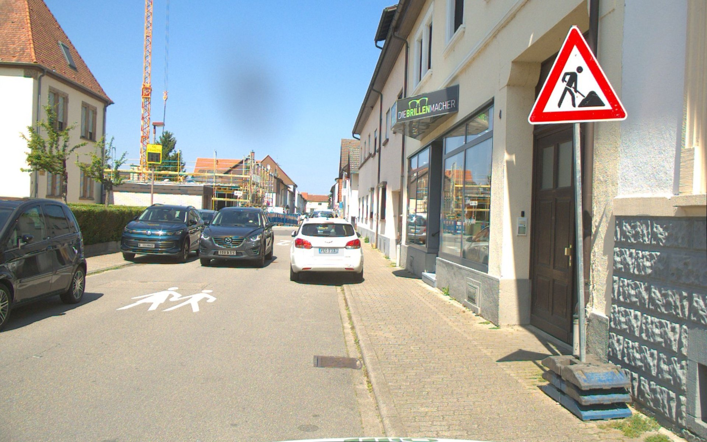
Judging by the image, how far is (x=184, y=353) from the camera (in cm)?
657

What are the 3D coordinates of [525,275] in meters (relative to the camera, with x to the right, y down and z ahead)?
(2.34, 0.78, 8.39)

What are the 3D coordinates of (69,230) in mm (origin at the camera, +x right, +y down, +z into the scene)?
(-4579, 198, 9385)

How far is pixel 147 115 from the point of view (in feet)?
253

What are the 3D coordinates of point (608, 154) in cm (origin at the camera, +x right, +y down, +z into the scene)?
(227, -55, 543)

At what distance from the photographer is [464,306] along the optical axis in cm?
1009

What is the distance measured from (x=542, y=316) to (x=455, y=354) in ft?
6.68

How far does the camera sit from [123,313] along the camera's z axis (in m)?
8.92

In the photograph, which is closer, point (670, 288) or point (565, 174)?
point (670, 288)

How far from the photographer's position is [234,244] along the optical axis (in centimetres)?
1706

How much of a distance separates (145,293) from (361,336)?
5.22m

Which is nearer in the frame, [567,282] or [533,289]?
[567,282]

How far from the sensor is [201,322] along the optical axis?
8.45m

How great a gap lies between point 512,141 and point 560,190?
3.60ft

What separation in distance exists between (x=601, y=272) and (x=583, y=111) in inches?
60.9

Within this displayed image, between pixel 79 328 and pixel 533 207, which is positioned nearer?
pixel 79 328

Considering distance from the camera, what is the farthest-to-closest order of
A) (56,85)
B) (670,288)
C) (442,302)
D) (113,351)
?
(56,85), (442,302), (113,351), (670,288)

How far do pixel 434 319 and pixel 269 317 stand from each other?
2533 mm

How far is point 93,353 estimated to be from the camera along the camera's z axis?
6387 mm

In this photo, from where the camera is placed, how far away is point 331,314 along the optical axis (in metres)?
9.67

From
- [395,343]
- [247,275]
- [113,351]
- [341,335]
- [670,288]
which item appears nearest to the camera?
[670,288]

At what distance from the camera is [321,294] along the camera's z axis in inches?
482

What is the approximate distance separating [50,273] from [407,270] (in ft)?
33.7
